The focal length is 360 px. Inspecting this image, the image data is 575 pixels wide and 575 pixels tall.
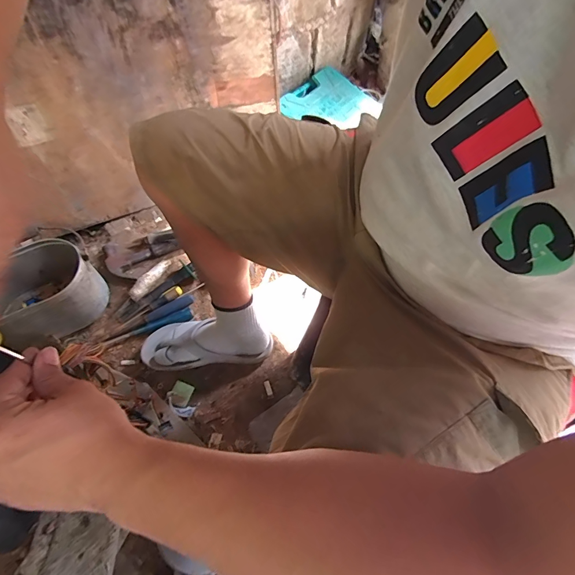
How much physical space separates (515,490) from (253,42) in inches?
40.27

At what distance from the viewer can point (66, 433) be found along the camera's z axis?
0.731 feet

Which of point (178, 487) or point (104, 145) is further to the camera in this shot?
point (104, 145)

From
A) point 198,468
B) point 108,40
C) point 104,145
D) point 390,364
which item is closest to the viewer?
point 198,468

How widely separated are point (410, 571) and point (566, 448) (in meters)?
0.09

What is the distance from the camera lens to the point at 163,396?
741 mm

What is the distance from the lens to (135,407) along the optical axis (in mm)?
559

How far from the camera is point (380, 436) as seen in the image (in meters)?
0.26

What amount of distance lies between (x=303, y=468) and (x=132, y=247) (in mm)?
823

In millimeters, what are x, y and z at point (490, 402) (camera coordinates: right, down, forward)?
(153, 87, 267)

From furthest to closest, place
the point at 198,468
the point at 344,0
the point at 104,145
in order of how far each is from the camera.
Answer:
the point at 344,0, the point at 104,145, the point at 198,468

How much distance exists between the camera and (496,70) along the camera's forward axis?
0.18 meters

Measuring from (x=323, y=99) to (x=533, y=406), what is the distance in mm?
1142

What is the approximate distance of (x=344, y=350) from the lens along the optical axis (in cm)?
34.9

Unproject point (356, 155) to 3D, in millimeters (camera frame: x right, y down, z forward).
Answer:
(81, -157, 422)

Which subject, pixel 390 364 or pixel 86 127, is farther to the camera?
pixel 86 127

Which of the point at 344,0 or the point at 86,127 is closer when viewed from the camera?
the point at 86,127

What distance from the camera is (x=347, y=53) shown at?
135.7 cm

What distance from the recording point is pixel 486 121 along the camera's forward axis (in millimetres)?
195

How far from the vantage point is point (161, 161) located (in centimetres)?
41.2

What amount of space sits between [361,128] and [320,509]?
0.42 m

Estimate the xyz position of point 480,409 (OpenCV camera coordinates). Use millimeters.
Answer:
(144, 91, 265)

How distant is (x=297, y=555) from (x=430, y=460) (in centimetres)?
12.0
